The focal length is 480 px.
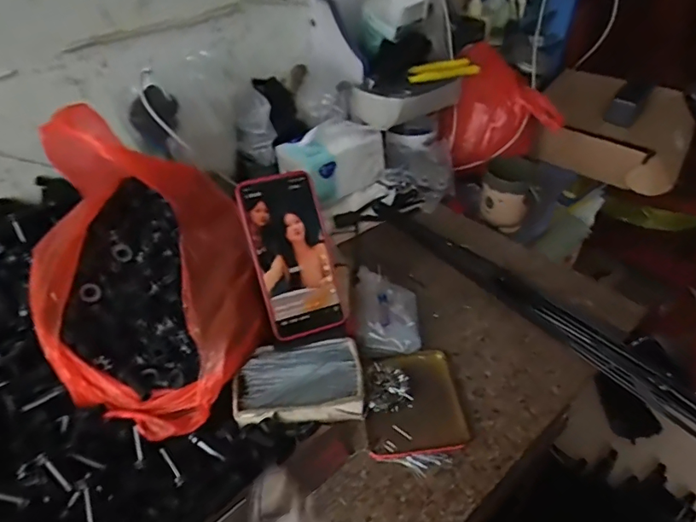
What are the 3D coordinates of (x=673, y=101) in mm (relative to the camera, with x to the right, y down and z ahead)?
(720, -353, 1040)

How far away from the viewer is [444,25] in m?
0.884

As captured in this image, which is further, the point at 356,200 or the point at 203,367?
the point at 356,200

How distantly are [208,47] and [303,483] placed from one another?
62.9cm

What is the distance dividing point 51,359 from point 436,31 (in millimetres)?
824

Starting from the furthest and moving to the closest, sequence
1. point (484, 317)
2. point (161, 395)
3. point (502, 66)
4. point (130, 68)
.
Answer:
point (502, 66) > point (130, 68) > point (484, 317) > point (161, 395)

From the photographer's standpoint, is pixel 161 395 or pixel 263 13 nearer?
pixel 161 395

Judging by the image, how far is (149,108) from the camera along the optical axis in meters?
0.603

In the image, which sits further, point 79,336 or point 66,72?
point 66,72

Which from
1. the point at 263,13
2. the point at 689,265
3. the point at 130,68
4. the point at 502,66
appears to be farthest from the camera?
the point at 689,265

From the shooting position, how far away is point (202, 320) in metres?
0.460

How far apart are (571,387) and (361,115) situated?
54.0 cm

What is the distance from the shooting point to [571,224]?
1.100 m

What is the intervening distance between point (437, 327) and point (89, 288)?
1.243ft

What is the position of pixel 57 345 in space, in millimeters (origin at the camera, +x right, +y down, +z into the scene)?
(-256, 75, 439)

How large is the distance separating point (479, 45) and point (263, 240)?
2.322 ft

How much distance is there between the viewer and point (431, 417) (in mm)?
486

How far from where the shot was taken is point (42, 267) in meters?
0.482

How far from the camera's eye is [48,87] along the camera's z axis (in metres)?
0.646

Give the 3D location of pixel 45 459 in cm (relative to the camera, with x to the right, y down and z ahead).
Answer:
(-24.6, 16.3, 40.0)

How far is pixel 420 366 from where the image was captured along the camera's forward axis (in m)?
0.525

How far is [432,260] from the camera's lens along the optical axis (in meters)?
0.677

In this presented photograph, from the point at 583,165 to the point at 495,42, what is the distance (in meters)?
0.405
